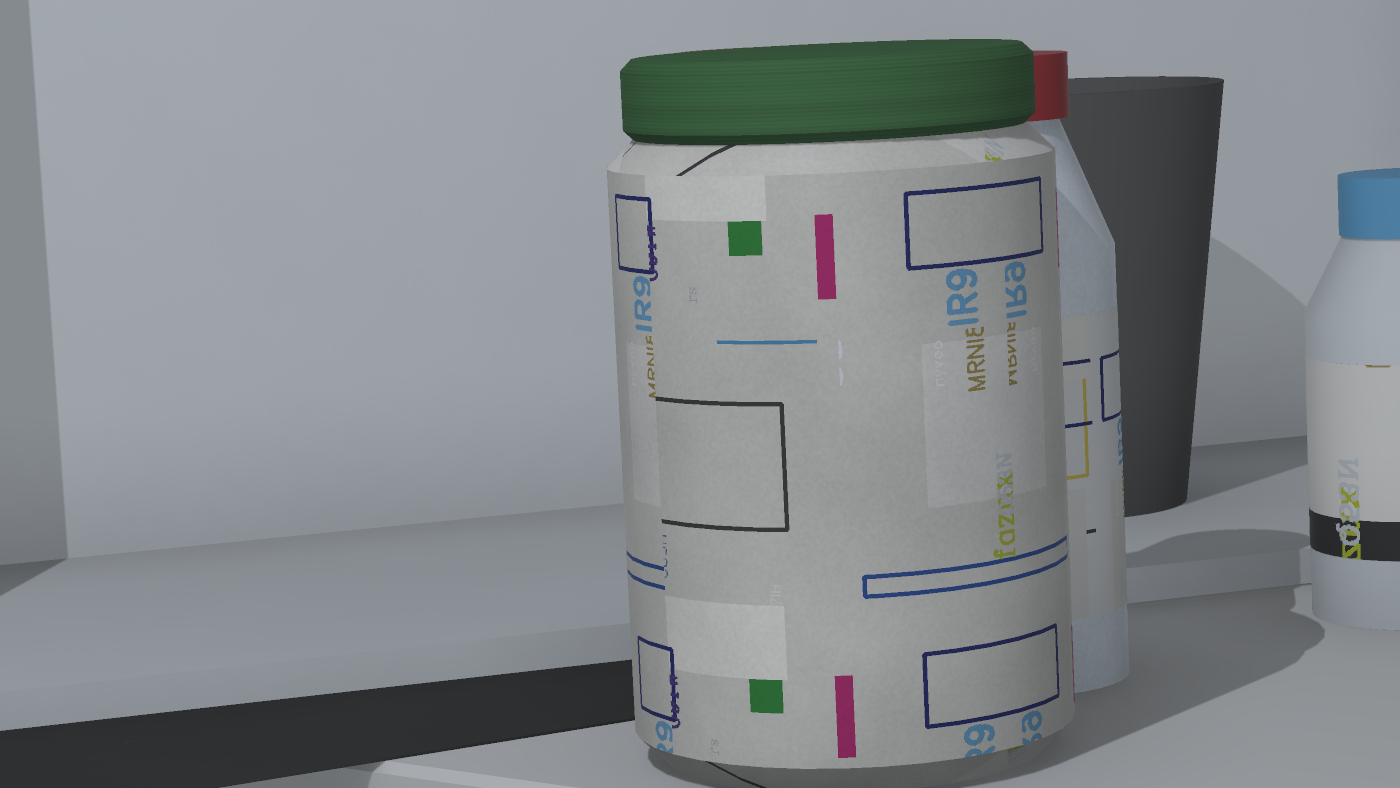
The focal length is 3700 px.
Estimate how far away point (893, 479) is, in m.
0.66
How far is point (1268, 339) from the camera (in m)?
1.02
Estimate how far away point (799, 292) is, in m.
0.65
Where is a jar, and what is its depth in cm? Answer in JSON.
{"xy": [842, 413], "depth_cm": 65.6}
